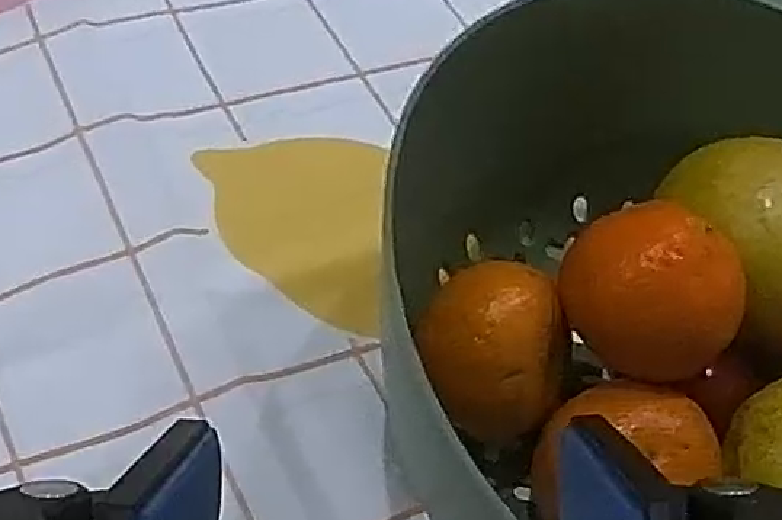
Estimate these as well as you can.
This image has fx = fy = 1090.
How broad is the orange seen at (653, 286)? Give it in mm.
43 mm

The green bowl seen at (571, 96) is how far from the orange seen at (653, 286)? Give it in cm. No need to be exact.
7 cm

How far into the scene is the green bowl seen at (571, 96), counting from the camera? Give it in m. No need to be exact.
0.30 m

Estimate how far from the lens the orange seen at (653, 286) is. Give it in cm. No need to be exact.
25 cm

